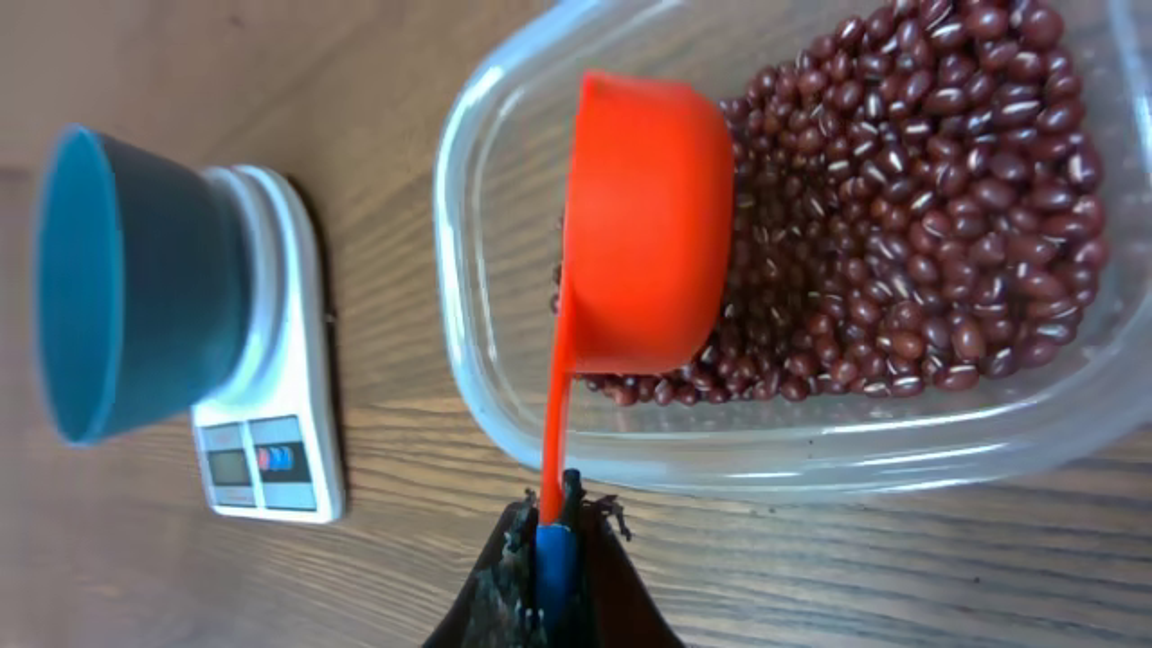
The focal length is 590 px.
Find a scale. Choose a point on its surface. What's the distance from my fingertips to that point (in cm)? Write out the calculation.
Where the fingertips would meet: pixel (570, 535), depth ≈ 9.5 cm
Scale: pixel (261, 422), depth ≈ 34.7 cm
Ahead = object depth - fingertip depth = 34.7 - 9.5 = 25.2 cm
Right of the fingertips ≈ -18.4 cm
Down from the fingertips ≈ 2.6 cm
Total distance = √(ahead² + right² + down²) = √(25.2² + (-18.4)² + 2.6²) = 31.3 cm
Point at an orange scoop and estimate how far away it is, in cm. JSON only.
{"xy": [650, 180], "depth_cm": 10.3}
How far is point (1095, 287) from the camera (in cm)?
10.5
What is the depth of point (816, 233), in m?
0.153
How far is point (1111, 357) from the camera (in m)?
0.082
